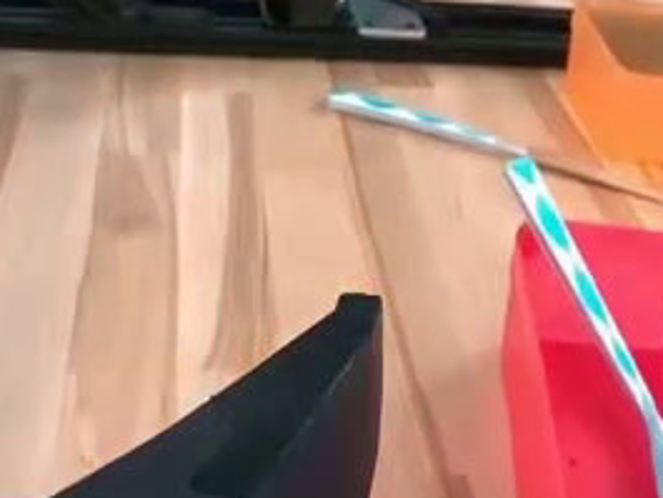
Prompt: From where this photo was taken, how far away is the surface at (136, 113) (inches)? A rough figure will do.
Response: About 20 in

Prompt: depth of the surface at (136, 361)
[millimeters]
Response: About 363 mm

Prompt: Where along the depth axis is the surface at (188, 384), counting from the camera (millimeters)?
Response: About 355 mm

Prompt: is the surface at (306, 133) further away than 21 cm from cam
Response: Yes

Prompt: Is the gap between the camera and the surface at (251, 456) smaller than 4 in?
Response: Yes

